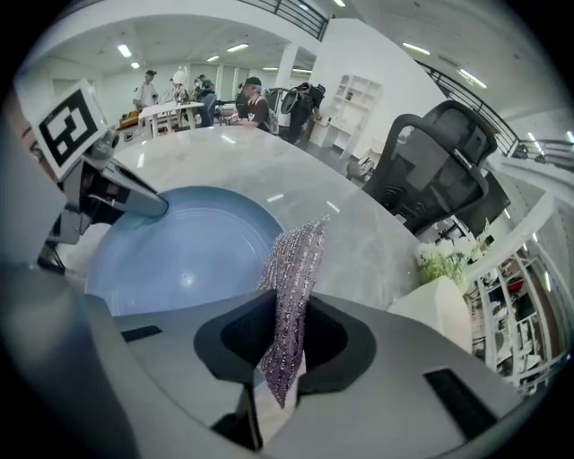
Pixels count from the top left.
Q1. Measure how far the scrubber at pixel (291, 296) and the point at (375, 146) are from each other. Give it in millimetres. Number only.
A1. 3254

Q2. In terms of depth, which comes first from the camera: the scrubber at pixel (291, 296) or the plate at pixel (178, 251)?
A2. scrubber

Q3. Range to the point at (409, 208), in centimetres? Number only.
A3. 51.5

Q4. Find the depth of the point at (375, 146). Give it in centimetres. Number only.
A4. 227.2

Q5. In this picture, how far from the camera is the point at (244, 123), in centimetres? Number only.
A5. 142.5

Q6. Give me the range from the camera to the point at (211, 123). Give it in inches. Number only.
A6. 50.3

